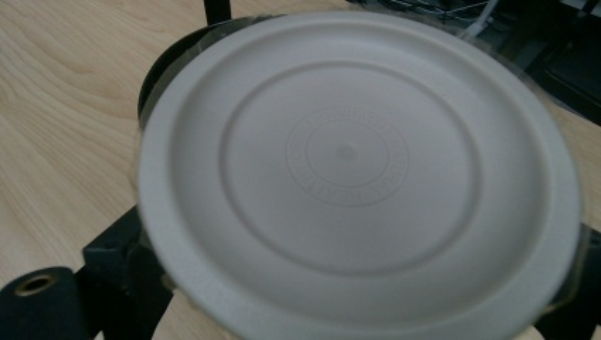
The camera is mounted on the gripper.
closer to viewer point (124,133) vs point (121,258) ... point (121,258)
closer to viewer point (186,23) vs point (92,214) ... point (92,214)
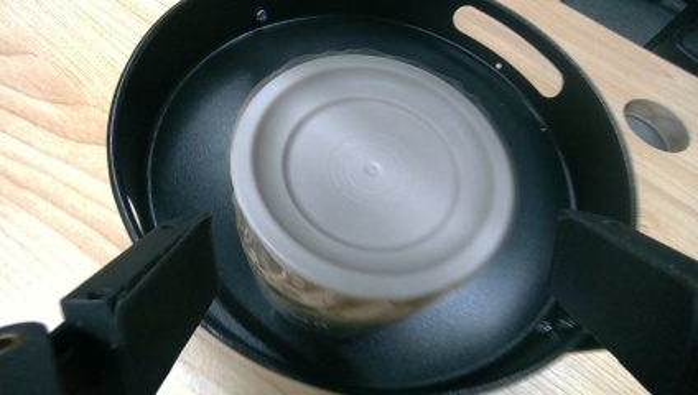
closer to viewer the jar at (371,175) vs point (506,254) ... jar at (371,175)
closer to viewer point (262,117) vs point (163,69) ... point (262,117)
